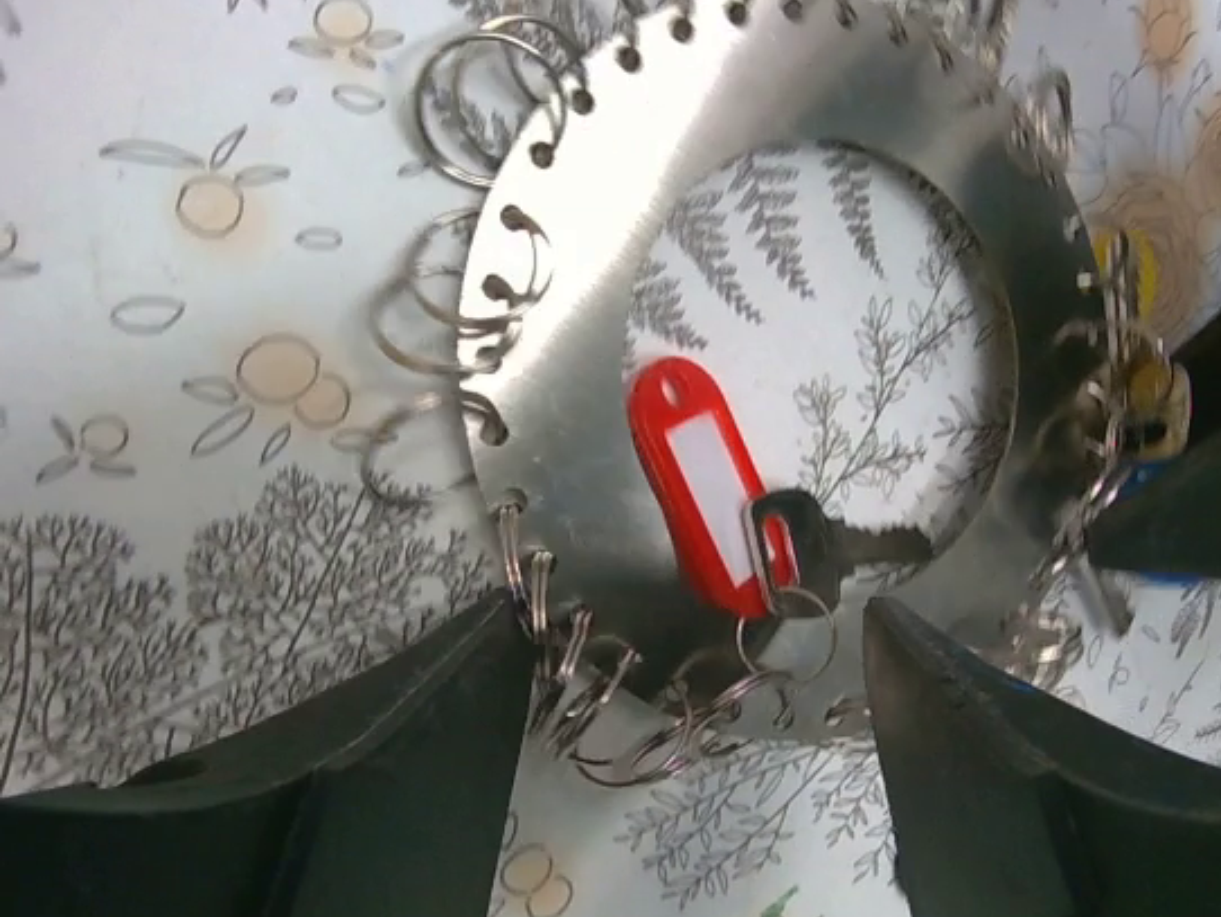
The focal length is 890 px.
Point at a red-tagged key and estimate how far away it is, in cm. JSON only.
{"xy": [692, 453], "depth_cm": 15.7}
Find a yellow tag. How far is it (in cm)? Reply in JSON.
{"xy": [1150, 273], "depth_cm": 21.3}
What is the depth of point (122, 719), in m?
0.13
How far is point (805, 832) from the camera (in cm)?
18.8
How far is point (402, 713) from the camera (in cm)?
9.2
